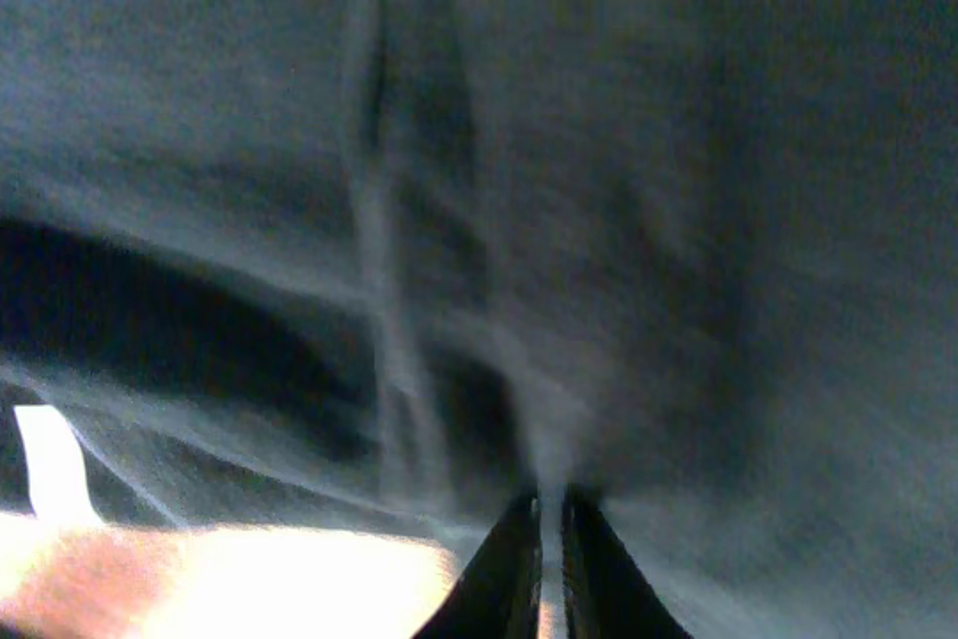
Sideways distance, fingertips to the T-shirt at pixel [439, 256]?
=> Left: 0.017 m
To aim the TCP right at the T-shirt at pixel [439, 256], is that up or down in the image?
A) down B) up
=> B)
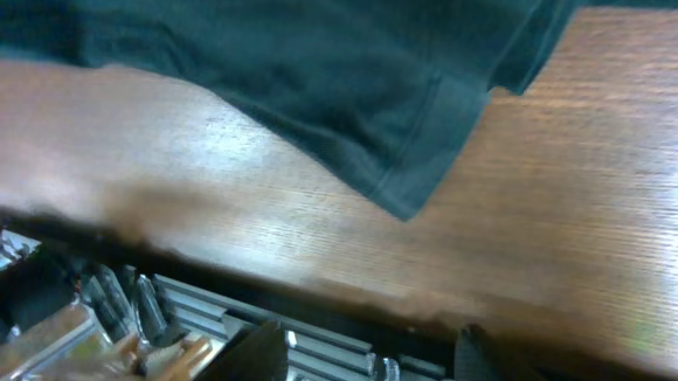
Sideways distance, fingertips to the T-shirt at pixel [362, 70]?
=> Left: 0.004 m
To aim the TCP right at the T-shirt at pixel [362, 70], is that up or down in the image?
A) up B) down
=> A)
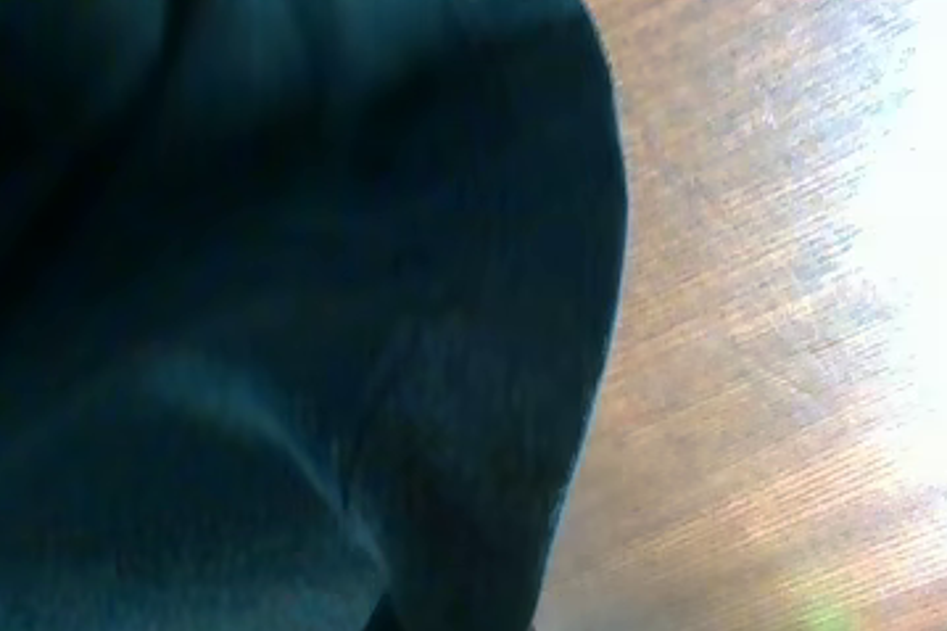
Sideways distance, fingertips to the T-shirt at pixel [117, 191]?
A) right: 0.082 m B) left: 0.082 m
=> B)
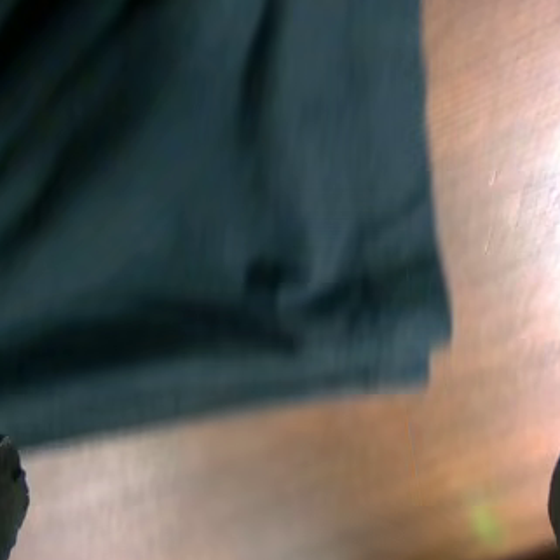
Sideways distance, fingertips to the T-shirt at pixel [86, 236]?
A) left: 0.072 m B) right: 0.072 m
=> A)
